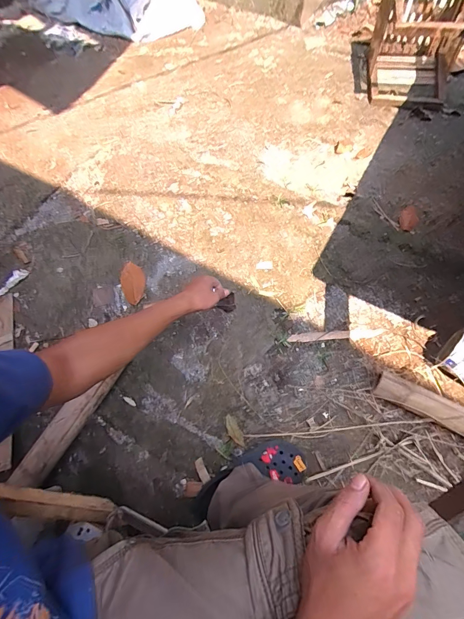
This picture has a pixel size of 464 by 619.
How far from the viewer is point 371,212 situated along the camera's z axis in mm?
1043

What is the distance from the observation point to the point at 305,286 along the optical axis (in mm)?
946

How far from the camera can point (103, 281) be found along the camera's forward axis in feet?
3.212

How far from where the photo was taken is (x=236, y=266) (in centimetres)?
97.7

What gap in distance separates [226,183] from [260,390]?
0.696m

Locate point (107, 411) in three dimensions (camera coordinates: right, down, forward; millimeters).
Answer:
(-304, 249, 807)

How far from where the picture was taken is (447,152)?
45.59 inches

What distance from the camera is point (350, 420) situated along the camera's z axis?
0.780 metres

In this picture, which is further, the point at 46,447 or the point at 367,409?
the point at 367,409

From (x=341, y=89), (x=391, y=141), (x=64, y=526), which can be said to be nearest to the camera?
(x=64, y=526)

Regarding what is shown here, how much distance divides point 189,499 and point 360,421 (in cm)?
42.6

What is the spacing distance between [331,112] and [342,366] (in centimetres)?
100.4

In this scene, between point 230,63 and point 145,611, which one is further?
point 230,63

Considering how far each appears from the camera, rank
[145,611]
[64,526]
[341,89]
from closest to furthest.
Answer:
[145,611], [64,526], [341,89]

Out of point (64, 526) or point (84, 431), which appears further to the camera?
point (84, 431)

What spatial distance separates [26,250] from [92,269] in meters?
0.240

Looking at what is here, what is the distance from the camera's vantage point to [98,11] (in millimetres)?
1617

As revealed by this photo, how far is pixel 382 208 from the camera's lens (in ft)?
3.466

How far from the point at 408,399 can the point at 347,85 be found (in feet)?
4.125

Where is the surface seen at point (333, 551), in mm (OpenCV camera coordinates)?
(83, 198, 271)

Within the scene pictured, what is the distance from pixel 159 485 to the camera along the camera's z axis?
0.734 metres

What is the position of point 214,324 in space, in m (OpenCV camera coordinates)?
(-0.047, 0.041, 0.902)

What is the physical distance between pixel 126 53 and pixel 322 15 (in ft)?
3.131
